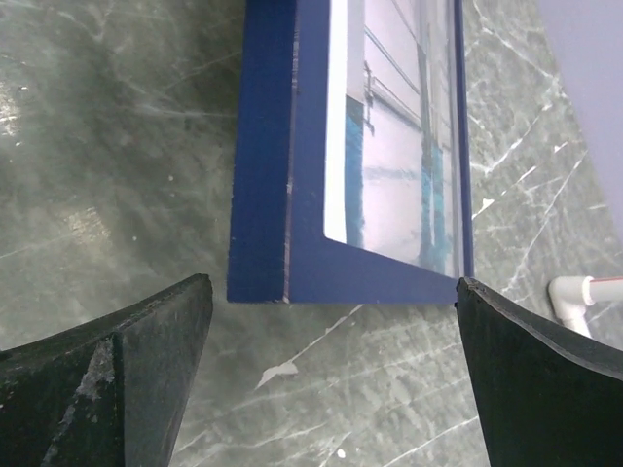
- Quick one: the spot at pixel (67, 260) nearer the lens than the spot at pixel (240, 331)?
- Yep
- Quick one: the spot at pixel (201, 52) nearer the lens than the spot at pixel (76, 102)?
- Nope
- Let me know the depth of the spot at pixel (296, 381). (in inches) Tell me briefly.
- 12 inches from the camera.
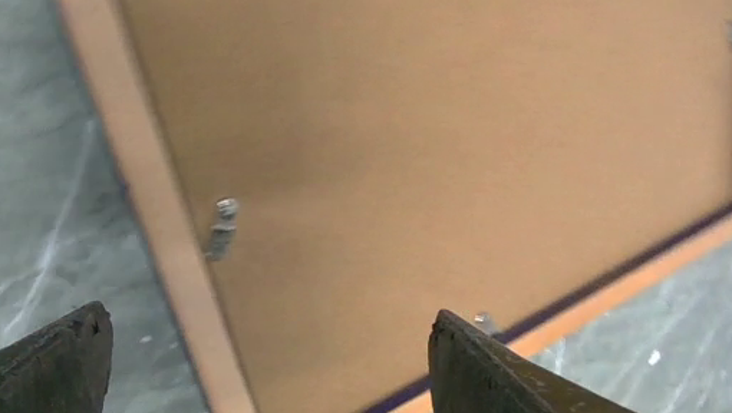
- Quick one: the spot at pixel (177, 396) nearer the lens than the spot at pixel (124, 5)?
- Nope
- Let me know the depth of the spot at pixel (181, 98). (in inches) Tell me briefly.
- 8 inches from the camera.
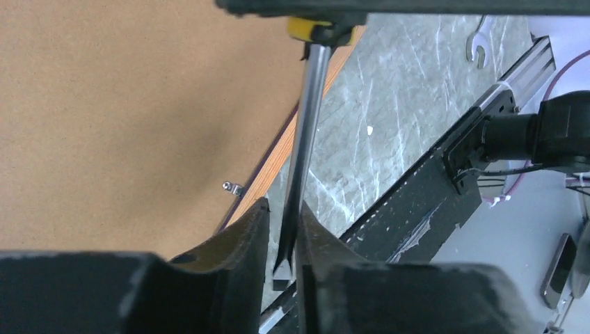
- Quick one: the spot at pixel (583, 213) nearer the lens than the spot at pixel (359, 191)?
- Nope
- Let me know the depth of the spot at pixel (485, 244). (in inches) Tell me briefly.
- 18 inches from the camera.
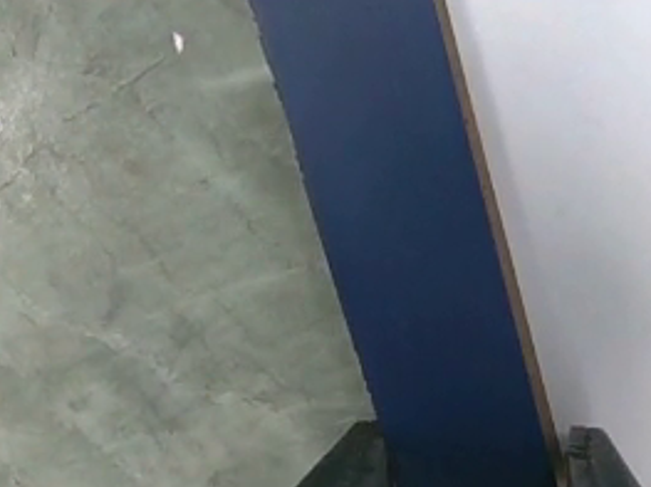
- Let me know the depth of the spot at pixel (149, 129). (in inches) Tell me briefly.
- 6 inches from the camera.
